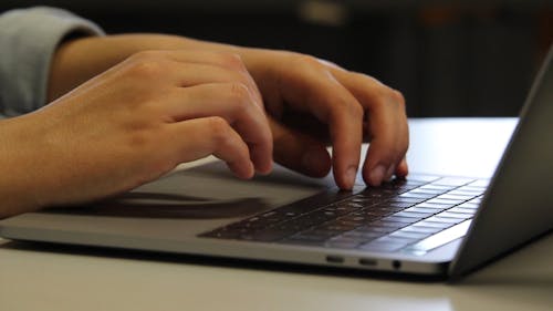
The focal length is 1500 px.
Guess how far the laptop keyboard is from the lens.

777 mm

